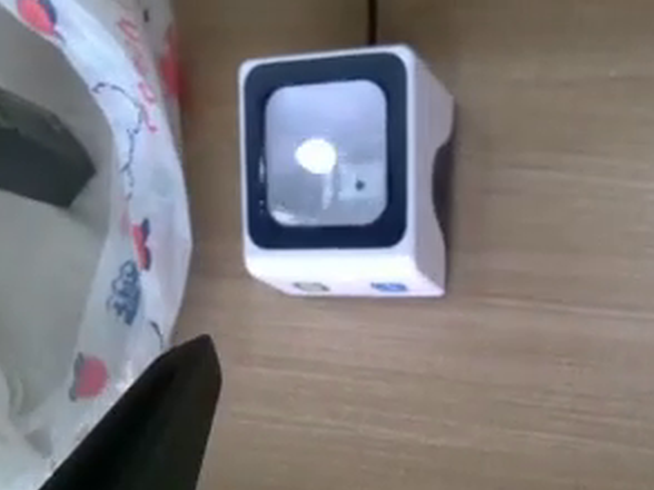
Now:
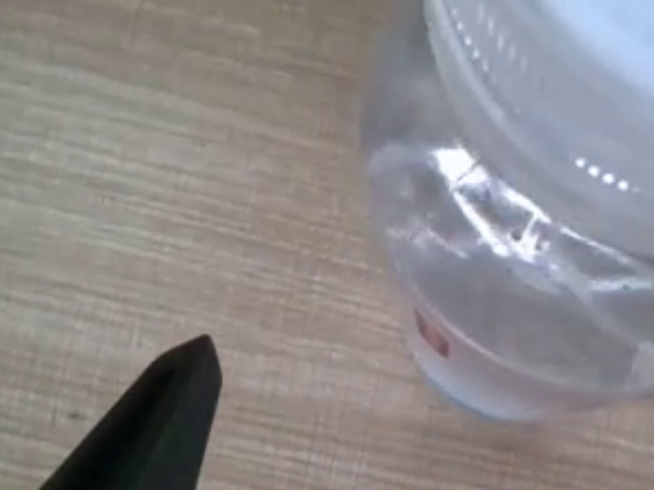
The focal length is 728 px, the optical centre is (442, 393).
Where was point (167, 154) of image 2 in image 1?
out of view
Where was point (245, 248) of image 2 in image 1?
out of view
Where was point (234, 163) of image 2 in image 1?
out of view
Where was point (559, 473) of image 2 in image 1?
out of view
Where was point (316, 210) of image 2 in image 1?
out of view
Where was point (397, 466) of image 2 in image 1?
out of view
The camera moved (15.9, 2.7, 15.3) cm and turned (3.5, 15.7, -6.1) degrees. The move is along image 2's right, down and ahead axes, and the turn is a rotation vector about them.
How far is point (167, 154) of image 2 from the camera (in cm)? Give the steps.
Match in image 1: out of view, so can't triangulate
Depth by eye ≈ 24.0 cm
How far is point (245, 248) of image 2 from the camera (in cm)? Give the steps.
Match in image 1: out of view, so can't triangulate
Depth by eye ≈ 23.7 cm
